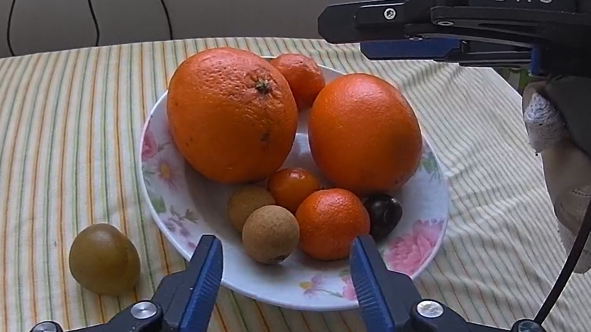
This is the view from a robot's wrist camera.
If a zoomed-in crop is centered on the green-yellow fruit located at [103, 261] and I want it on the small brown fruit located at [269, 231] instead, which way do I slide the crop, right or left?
Right

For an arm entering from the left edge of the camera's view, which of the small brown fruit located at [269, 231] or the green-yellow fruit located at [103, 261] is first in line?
The green-yellow fruit

